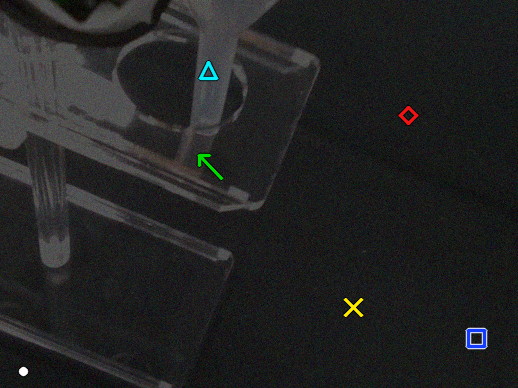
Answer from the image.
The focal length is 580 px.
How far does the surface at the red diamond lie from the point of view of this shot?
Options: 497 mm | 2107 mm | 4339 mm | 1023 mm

497 mm

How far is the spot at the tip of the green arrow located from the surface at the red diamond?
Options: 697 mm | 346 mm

346 mm

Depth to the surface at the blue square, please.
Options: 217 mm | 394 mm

394 mm

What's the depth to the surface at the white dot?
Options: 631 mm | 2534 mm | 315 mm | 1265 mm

315 mm

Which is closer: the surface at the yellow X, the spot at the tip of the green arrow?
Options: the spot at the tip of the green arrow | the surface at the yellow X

the spot at the tip of the green arrow

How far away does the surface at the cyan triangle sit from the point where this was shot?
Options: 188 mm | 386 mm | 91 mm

188 mm

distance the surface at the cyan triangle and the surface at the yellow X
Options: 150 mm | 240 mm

240 mm

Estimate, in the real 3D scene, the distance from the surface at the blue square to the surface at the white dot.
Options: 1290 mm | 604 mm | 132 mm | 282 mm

282 mm

